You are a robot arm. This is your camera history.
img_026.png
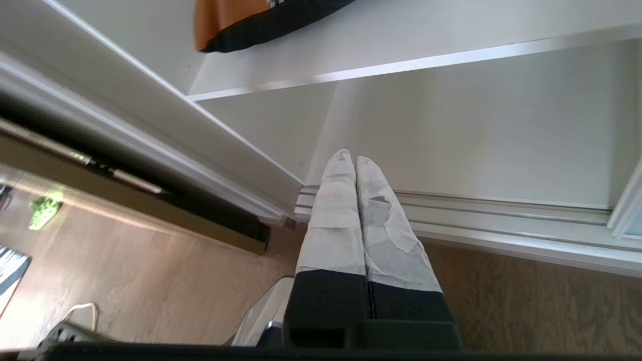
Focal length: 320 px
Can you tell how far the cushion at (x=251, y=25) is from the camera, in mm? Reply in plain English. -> The cushion at (x=251, y=25) sits about 530mm away.
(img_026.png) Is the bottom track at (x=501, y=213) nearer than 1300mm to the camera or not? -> yes
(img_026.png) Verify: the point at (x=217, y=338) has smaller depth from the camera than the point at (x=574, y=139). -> no
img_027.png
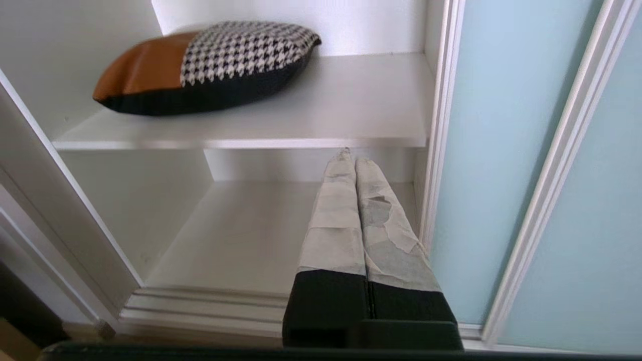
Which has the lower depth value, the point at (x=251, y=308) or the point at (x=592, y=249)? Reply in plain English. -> The point at (x=592, y=249) is closer.
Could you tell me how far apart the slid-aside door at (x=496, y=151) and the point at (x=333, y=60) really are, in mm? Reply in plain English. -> roughly 559mm
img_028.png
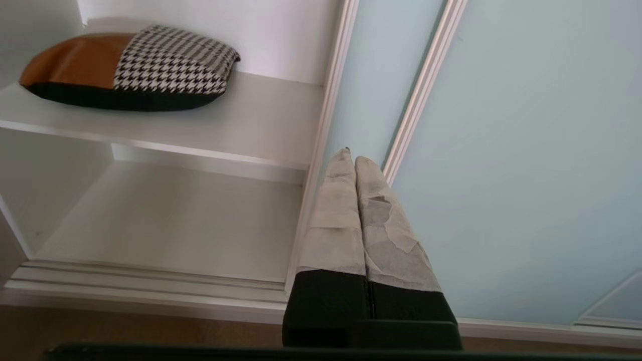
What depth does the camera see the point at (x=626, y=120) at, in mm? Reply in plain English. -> Close to 619mm.
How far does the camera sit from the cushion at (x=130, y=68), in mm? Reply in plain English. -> I'd say 727mm.
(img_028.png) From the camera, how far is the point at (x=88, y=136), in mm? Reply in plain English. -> Around 692mm.
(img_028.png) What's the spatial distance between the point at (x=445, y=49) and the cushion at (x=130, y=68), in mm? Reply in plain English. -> I get 668mm.
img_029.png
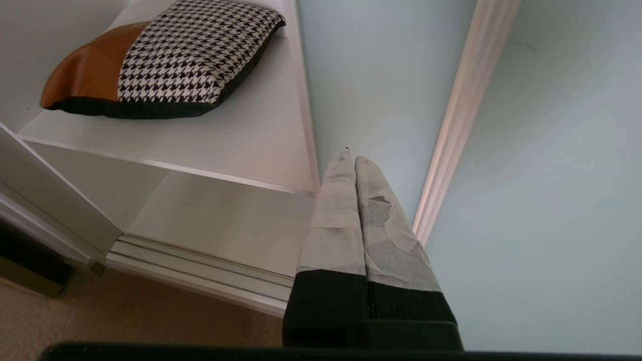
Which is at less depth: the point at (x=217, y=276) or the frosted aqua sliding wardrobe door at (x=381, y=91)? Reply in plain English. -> The frosted aqua sliding wardrobe door at (x=381, y=91) sits closer.
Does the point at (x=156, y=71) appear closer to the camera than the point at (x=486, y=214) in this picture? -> no
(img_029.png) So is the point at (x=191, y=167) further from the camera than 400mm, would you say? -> yes
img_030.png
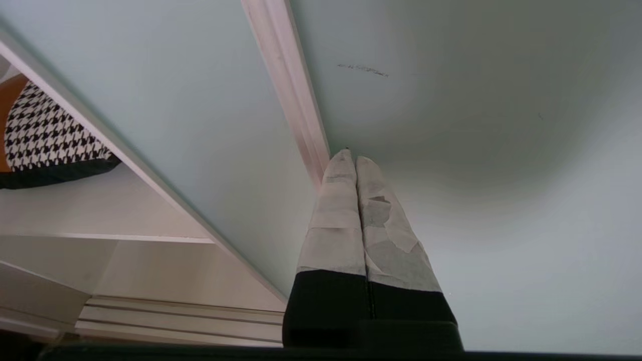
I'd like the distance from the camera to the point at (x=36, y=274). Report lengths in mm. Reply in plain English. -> The point at (x=36, y=274) sits about 839mm away.
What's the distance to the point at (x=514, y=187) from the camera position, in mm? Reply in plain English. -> Roughly 196mm from the viewpoint.
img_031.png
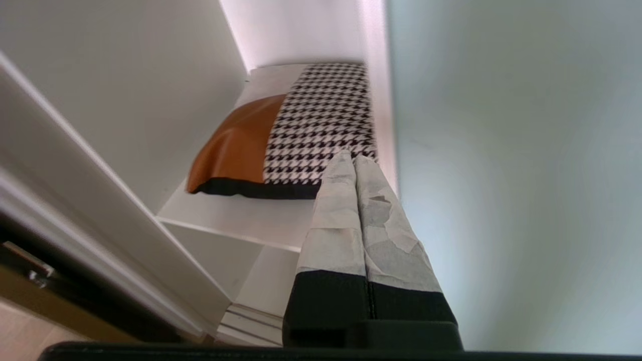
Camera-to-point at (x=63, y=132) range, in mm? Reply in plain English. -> About 561mm from the camera.
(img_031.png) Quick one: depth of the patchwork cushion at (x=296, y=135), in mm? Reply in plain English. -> The camera is 600mm from the patchwork cushion at (x=296, y=135).
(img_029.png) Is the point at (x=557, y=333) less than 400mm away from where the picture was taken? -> no
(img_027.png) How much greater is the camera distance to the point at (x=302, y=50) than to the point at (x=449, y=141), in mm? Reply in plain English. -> It's 109mm deeper.
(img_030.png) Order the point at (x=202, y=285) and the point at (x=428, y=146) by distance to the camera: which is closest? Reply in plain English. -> the point at (x=428, y=146)
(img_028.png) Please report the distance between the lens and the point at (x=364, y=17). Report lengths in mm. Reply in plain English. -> Somewhere near 541mm.
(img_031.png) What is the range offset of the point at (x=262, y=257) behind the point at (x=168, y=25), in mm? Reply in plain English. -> About 452mm further away.
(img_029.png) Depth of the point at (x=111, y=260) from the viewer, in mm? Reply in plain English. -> 1058mm or so.
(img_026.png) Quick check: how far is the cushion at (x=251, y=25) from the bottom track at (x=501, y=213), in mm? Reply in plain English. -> roughly 644mm
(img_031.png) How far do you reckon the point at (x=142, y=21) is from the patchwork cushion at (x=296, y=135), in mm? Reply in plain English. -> Just about 393mm.
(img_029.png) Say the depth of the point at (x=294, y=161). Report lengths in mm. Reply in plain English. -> Close to 622mm.
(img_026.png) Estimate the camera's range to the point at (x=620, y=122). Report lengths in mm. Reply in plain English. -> Approximately 666mm.
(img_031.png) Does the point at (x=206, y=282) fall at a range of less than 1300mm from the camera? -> yes
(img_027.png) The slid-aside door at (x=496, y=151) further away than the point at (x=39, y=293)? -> no
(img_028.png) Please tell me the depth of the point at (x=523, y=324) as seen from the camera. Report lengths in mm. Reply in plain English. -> Maybe 1102mm.
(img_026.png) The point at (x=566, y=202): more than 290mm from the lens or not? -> yes
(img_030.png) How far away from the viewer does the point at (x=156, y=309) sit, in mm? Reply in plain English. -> It's about 944mm away.
